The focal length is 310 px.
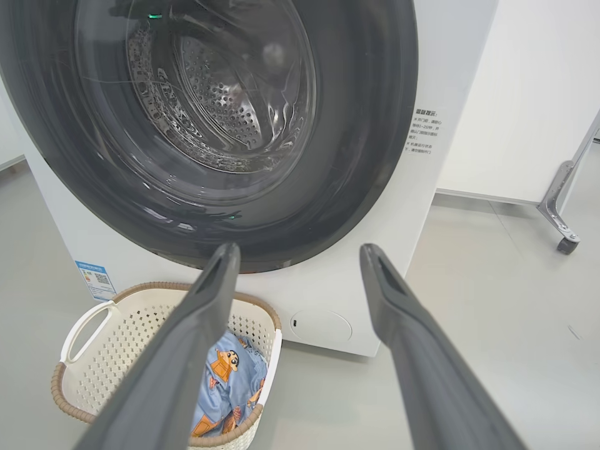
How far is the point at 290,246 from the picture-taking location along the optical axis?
39.1 cm

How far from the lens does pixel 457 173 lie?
102.0 centimetres

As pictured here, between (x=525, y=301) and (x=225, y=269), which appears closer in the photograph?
(x=225, y=269)

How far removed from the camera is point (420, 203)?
380mm

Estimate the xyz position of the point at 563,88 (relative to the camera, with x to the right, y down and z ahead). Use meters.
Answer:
(0.690, -0.358, 0.854)

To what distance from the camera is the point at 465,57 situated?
296mm

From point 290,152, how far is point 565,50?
0.866 metres

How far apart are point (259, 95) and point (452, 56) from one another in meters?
0.209

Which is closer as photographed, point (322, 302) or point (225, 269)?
point (225, 269)

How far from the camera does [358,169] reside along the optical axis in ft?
1.072

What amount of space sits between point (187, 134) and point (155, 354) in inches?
16.40

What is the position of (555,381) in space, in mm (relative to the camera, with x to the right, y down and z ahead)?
(489, 299, 583)

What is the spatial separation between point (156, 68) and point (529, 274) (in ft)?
3.175

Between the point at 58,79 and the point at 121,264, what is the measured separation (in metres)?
0.288

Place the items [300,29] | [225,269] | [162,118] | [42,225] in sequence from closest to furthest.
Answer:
[225,269]
[300,29]
[162,118]
[42,225]

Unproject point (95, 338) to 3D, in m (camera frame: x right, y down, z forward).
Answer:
(-0.305, 0.168, 0.440)

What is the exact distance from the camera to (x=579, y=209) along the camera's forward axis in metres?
1.196

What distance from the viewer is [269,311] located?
489mm

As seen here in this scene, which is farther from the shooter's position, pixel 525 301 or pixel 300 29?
pixel 525 301

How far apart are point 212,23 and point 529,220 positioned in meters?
1.157

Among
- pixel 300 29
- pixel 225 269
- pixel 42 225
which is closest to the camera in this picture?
pixel 225 269

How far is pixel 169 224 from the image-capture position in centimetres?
41.7

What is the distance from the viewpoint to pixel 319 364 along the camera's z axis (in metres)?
0.575
